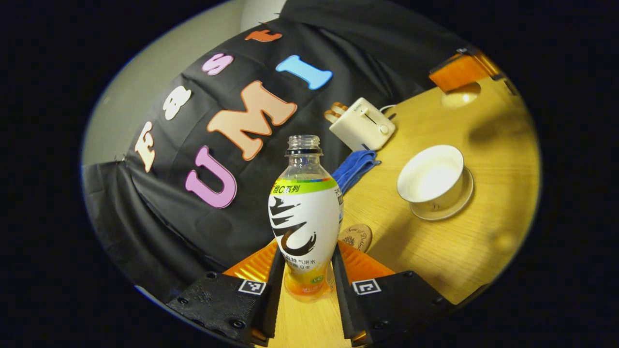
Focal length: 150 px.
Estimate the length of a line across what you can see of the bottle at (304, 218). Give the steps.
Actual size ≈ 5.0 cm
Endpoints: (269, 218), (342, 218)
Size in the image = 342 − 269 = 73 px
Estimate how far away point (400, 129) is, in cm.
39.4
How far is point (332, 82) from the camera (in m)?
0.623
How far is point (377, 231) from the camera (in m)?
0.188
